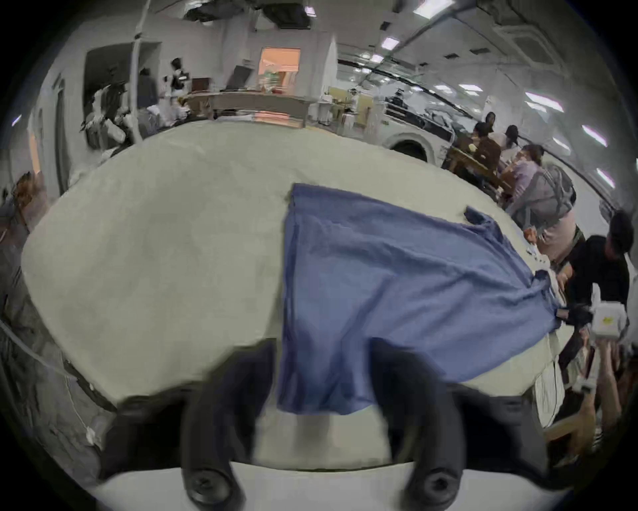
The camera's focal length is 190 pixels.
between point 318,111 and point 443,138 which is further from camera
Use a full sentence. For point 318,111 versus point 443,138, the deeper object is point 318,111.
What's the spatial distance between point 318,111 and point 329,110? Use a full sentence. The distance of point 318,111 from point 329,110 is about 0.342 meters.
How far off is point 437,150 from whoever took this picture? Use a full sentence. The range from the camera to point 437,150 is 1.119 meters.
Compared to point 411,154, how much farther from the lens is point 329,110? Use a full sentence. The depth offset of point 329,110 relative to point 411,154 is 3.354 meters.
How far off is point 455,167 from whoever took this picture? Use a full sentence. Measured from the camera, point 455,167 is 1.194 meters away.
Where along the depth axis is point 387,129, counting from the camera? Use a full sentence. The camera is separated from point 387,129 by 1.086 meters.
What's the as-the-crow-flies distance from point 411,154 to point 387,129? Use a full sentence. distance from point 411,154 to point 387,129 is roughly 0.283 meters
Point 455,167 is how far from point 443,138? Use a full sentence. In the real scene, point 443,138 and point 455,167 are separated by 0.290 meters, point to point.
